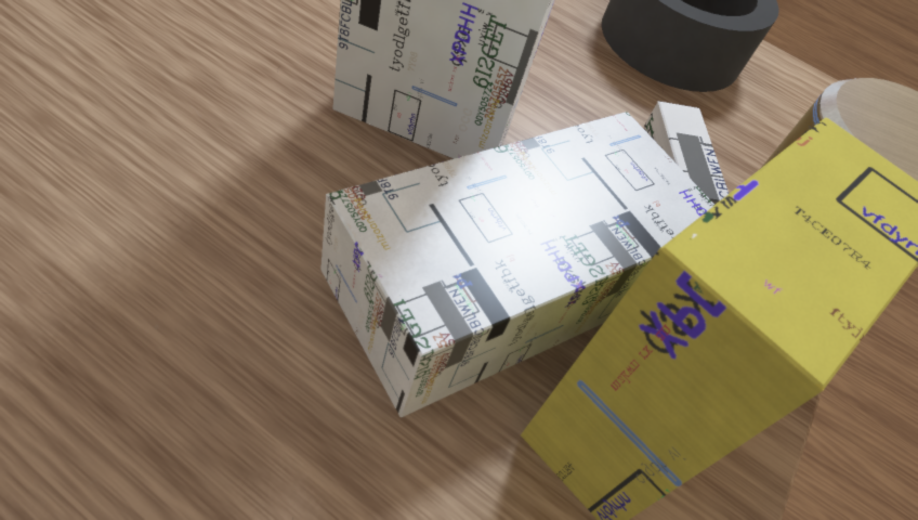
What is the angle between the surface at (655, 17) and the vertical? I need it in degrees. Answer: 0
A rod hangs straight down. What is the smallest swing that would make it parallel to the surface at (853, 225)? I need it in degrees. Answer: 90
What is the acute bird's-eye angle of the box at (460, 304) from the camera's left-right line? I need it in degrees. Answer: 31
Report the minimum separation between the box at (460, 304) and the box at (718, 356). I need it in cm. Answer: 0.7
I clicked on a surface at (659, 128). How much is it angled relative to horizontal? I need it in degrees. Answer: 89
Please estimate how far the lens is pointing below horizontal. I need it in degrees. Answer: 51
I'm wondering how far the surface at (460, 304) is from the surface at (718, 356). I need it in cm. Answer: 9.3
